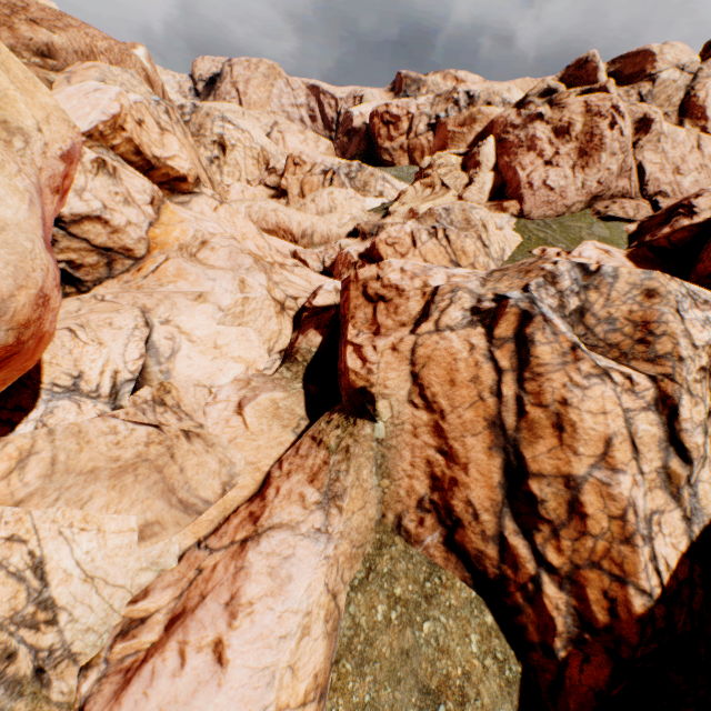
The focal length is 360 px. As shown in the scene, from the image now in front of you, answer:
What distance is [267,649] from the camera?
6551 mm

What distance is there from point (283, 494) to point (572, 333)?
8.11 meters

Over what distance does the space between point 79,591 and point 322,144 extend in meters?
75.5

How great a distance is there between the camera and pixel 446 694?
7258 mm

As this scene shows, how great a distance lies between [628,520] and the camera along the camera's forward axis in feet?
23.8

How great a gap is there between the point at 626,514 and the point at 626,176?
18.8m

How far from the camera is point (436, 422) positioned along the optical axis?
30.2 ft

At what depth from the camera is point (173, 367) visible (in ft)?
36.2

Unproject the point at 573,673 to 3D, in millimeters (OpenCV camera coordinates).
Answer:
(4382, 6390, 7137)

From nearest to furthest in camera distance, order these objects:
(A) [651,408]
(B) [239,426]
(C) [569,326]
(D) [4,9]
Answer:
(A) [651,408], (C) [569,326], (B) [239,426], (D) [4,9]

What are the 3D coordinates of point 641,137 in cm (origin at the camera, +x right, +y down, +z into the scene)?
(1510, -1152, 1877)

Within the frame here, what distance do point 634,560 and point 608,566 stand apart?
0.49 metres

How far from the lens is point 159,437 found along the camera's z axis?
29.0ft

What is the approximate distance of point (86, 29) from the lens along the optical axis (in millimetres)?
19234

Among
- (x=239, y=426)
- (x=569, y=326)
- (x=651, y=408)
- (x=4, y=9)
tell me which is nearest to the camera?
(x=651, y=408)

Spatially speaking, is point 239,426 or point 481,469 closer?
point 481,469

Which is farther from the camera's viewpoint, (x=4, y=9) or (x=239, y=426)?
(x=4, y=9)

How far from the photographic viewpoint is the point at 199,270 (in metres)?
13.1

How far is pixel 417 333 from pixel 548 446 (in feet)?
13.7

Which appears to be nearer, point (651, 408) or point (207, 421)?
point (651, 408)

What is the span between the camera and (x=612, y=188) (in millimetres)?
18219

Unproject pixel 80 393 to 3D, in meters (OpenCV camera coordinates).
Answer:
(-6.99, 0.97, 9.04)

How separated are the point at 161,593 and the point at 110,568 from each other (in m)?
1.22
